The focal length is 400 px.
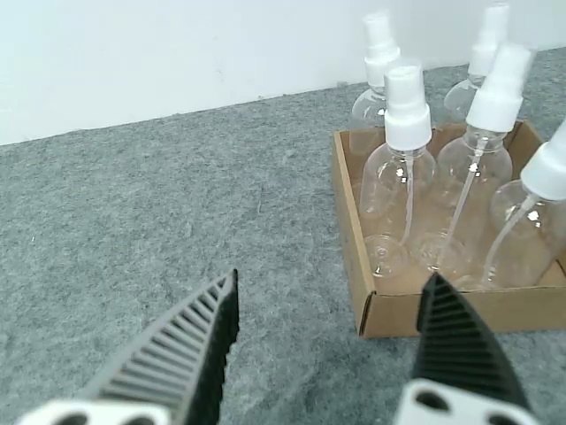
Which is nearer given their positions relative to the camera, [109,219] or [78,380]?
[78,380]

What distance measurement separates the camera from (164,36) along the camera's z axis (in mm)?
496

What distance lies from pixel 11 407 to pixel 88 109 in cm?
38.7

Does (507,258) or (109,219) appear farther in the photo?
(109,219)

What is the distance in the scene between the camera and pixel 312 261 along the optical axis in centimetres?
34.1

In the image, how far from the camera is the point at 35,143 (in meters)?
0.508

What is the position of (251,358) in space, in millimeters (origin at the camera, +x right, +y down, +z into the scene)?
(-22, 102, 285)

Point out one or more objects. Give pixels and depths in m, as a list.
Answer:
- box wall (389, 314): 0.263 m

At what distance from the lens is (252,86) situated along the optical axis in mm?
558

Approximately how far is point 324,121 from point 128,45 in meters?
0.260

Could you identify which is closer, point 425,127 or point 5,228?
point 425,127

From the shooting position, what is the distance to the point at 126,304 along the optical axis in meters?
0.328

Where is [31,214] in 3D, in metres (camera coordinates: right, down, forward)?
(-0.261, -0.001, 0.415)

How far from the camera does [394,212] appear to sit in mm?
297

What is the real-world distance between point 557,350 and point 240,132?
0.377 m

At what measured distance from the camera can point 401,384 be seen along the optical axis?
263 mm

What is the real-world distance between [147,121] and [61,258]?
224 mm

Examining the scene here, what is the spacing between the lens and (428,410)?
0.233 feet
